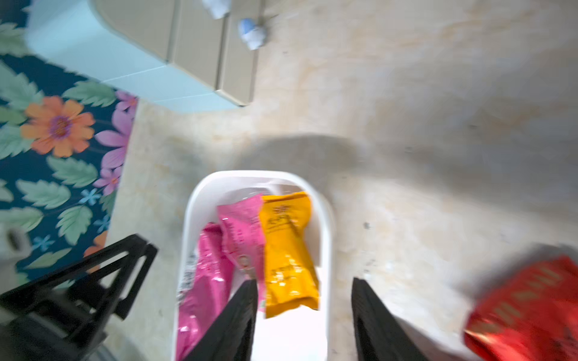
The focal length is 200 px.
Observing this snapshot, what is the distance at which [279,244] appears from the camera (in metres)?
0.179

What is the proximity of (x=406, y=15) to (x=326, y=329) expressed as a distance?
10.97 inches

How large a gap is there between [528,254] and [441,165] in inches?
3.31

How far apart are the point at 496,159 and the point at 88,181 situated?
2.106ft

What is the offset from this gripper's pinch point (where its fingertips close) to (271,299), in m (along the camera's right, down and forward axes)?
(-0.019, 0.048, 0.082)

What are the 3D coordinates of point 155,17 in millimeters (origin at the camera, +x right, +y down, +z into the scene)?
(-113, -124, 167)

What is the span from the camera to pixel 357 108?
216mm

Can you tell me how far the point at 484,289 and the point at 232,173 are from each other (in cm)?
23.1

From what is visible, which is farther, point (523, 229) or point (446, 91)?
point (446, 91)

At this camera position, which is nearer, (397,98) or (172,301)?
(397,98)

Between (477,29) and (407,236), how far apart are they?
0.184 m

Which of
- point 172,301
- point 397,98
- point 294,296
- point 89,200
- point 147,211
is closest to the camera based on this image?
point 294,296

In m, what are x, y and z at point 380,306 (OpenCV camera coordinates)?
(0.033, 0.044, 0.075)

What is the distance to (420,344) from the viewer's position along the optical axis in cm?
17.4

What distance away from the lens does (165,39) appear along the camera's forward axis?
17.6 cm

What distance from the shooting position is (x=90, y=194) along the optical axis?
424 mm

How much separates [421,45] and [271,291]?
25.8 cm

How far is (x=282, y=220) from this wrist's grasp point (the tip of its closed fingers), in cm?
9.0

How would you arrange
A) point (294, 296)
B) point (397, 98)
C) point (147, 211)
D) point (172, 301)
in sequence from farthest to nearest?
point (147, 211), point (172, 301), point (397, 98), point (294, 296)

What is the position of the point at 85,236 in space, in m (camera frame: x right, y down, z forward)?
(-0.438, 0.116, 0.429)

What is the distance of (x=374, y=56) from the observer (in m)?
0.215

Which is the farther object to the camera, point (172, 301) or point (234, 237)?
point (172, 301)

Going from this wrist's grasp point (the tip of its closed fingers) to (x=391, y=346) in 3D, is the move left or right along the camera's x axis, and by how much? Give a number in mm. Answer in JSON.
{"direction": "right", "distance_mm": 28}

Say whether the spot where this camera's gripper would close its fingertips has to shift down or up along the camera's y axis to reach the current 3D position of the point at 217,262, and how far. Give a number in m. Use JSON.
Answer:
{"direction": "down", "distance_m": 0.026}

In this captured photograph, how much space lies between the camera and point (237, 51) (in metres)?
0.248

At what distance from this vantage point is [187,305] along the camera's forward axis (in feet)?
0.635

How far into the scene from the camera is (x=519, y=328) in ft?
0.426
